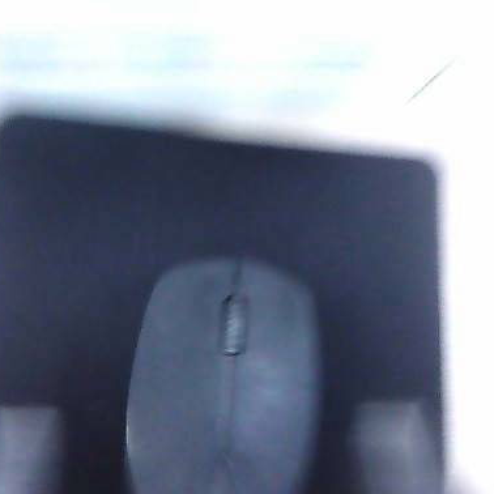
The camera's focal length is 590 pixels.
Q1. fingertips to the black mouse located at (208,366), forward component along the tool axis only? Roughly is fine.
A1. 7cm along the approach axis.

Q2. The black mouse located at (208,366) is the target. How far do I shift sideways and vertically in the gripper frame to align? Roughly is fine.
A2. It's 1cm to the left and 8cm down.

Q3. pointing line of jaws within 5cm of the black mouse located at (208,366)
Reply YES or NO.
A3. NO.

